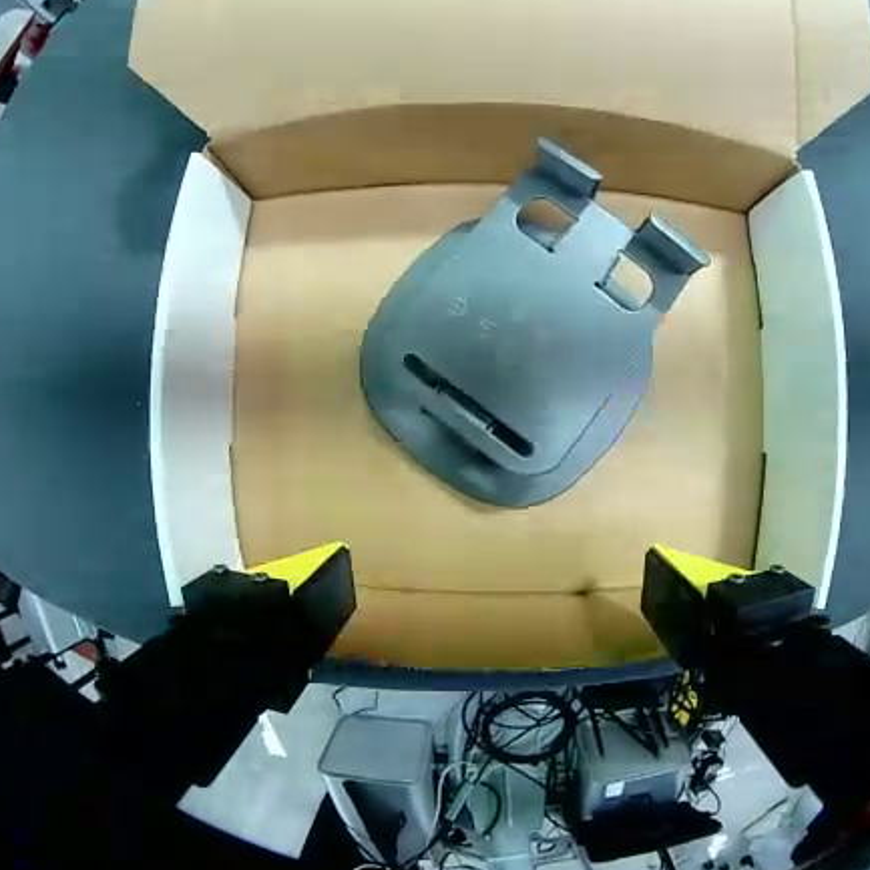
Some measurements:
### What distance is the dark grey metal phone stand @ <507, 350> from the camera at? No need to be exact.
0.11 m.

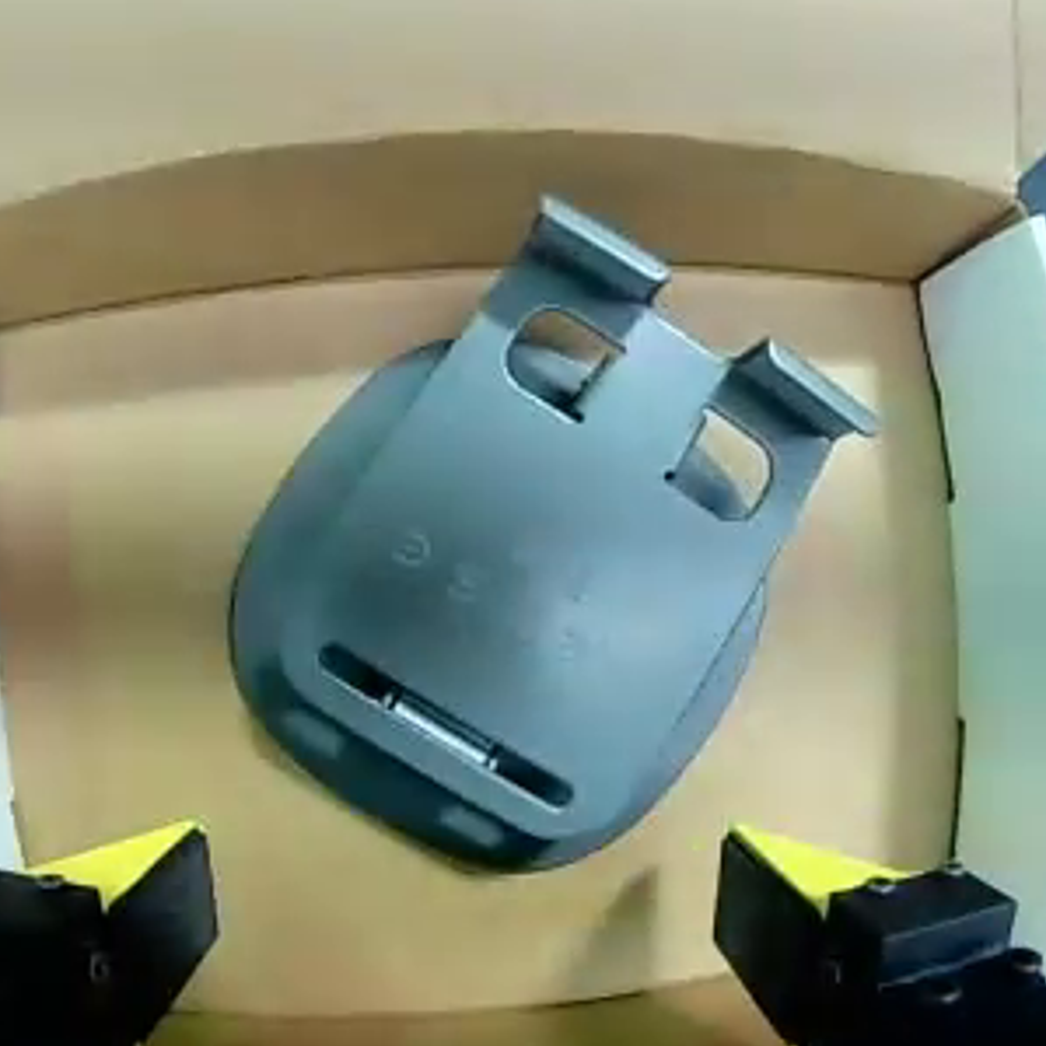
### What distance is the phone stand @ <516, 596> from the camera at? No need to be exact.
0.10 m.

